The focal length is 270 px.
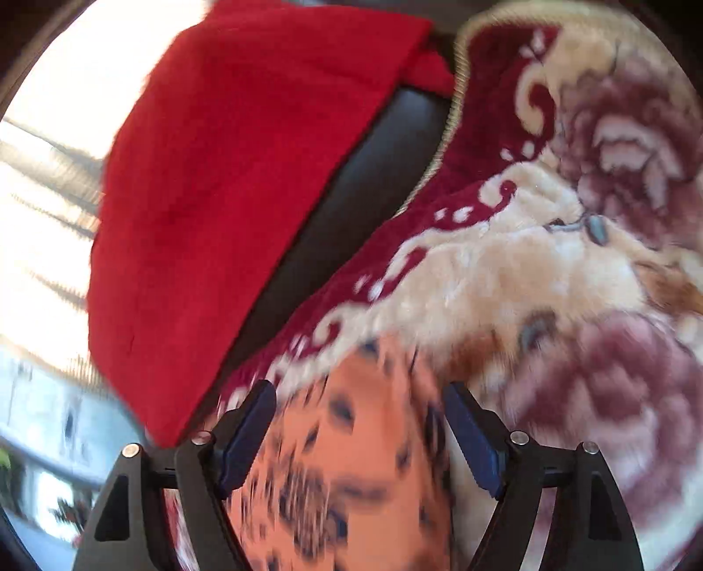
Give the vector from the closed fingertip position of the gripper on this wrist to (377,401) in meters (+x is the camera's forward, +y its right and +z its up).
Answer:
(0.033, 0.013, -0.023)

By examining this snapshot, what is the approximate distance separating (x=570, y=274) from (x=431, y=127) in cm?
23.1

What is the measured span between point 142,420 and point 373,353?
3.098 feet

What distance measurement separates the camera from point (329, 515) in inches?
5.65

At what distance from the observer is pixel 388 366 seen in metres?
0.169

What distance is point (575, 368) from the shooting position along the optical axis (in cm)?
10.6

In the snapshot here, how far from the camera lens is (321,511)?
5.89 inches

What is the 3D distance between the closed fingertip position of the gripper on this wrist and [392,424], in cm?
4.3

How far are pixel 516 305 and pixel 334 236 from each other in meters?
0.234

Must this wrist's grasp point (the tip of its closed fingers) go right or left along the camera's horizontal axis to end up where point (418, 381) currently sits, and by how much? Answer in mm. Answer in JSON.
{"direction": "right", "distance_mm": 37}

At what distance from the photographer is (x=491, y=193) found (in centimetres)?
20.7

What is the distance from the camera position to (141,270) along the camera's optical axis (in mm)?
409

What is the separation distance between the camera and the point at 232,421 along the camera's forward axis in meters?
0.082

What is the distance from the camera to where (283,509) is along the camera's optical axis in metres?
0.173

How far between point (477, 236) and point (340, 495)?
8.50 inches

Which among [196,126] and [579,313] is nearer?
[579,313]

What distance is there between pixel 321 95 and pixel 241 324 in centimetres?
35.2

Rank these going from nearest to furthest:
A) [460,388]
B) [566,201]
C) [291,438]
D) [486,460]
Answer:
[486,460] → [460,388] → [566,201] → [291,438]

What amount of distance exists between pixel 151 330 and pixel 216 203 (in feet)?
1.122

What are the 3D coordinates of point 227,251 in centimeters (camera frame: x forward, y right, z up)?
(36.0, -18.4, 8.0)

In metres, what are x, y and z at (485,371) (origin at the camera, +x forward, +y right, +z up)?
(0.145, 0.078, -0.039)

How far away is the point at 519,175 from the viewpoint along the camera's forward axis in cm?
18.5

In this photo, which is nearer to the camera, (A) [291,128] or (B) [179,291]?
(A) [291,128]

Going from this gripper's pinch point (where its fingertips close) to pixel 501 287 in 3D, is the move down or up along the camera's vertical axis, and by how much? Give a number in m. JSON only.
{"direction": "up", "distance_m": 0.049}

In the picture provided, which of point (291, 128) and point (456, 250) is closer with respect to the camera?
point (456, 250)

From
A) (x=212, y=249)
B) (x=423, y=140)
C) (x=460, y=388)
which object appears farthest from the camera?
(x=212, y=249)

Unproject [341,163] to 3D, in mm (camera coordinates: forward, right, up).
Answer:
(289, -15, 170)
